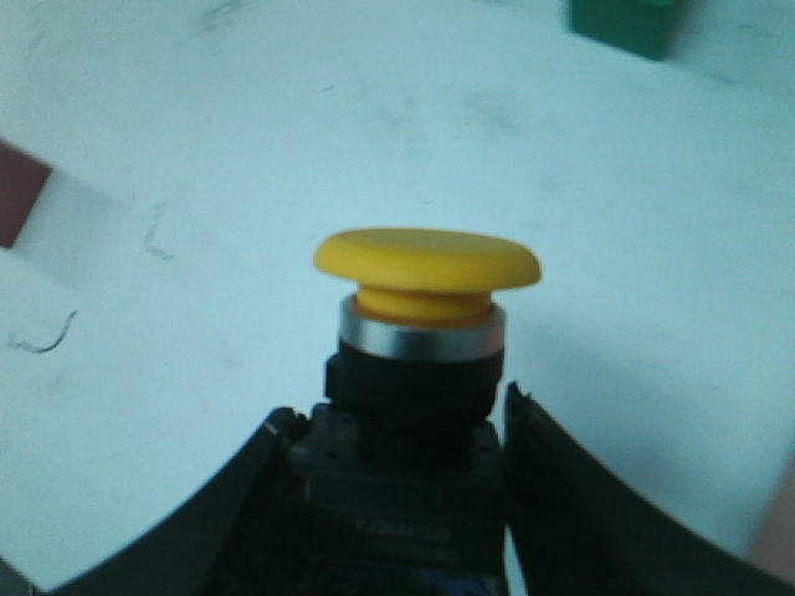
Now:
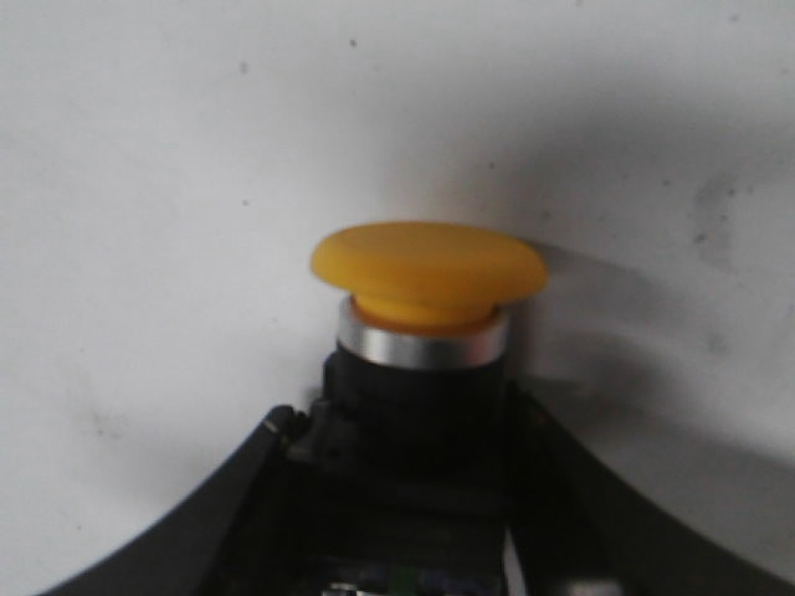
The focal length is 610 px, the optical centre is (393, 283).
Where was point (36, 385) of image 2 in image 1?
[185, 346]
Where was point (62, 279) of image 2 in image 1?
[208, 304]
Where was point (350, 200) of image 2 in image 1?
[323, 286]
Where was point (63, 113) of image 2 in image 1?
[227, 243]
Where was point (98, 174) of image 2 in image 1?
[234, 266]
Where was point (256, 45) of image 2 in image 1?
[301, 229]
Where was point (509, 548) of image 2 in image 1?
on the gripper
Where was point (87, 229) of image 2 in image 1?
[224, 285]
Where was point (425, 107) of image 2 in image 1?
hidden
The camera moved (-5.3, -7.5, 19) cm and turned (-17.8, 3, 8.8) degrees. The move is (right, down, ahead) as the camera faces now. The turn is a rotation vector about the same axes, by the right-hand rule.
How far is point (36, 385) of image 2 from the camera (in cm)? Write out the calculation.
Match in image 1: (185, 346)
Lens distortion: small
Corrected for the turn = (185, 346) rotated by (17.8, -3, -8.8) degrees = (144, 190)
Parallax in y = 190 - 385 = -195 px
Pixels from centre = 190 - 283 = -93 px
Depth = (focal length · move down - pixels from centre · move ahead) / parallax = (610 · (-7.5) - (-93) · 19) / (-195) = (-4575 - (-1767)) / (-195) = -2808 / (-195) = 14.4 cm
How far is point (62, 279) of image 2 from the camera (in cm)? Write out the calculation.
Match in image 1: (208, 304)
Lens distortion: small
Corrected for the turn = (208, 304) rotated by (17.8, -3, -8.8) degrees = (157, 142)
Parallax in y = 142 - 279 = -137 px
Pixels from centre = 142 - 283 = -141 px
Depth = (focal length · move down - pixels from centre · move ahead) / parallax = (610 · (-7.5) - (-141) · 19) / (-137) = (-4575 - (-2679)) / (-137) = -1896 / (-137) = 13.8 cm
